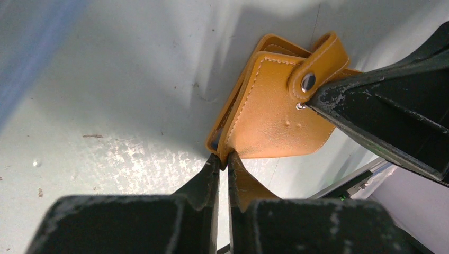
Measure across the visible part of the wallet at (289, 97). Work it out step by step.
Actual size: about 8.2 cm
Edge pixels: (257, 157), (322, 36)
Apparent size = sqrt((322 - 257)^2 + (157 - 36)^2) = 137 px
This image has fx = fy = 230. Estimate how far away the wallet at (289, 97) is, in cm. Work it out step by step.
Distance from the camera = focal length * actual size / apparent size = 230 * 8.2 / 137 = 13.8 cm
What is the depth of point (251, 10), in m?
0.093
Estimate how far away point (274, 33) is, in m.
0.107
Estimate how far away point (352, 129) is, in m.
0.123
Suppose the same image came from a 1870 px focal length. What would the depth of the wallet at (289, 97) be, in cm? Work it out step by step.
Distance from the camera = focal length * actual size / apparent size = 1870 * 8.2 / 137 = 111.9 cm
